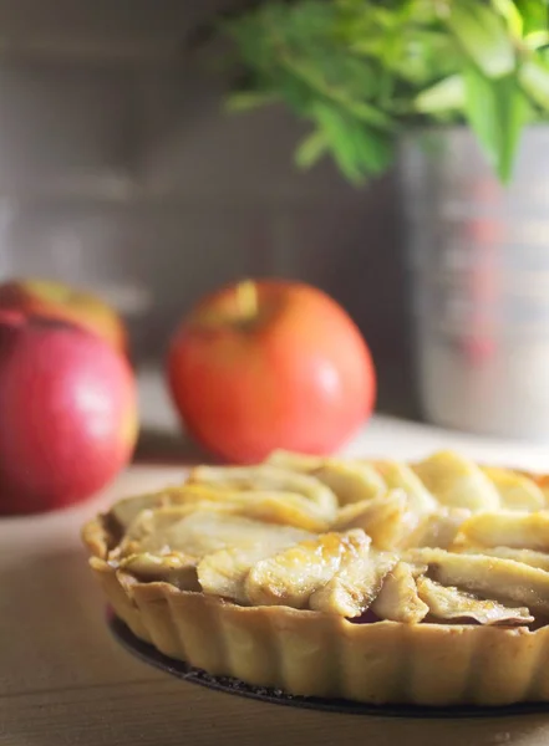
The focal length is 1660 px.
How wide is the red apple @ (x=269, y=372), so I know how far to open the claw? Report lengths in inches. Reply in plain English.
The width across the red apple @ (x=269, y=372) works out to 3 inches.
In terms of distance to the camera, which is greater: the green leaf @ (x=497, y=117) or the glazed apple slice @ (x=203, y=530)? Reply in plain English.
Of the green leaf @ (x=497, y=117) and the glazed apple slice @ (x=203, y=530), the one farther from the camera is the green leaf.
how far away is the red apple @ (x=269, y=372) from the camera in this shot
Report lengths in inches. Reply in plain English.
The red apple @ (x=269, y=372) sits 25 inches from the camera.
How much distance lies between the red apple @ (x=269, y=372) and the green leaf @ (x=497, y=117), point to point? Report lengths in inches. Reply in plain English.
The real-world distance between the red apple @ (x=269, y=372) and the green leaf @ (x=497, y=117) is approximately 5 inches.
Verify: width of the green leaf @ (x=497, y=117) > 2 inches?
no
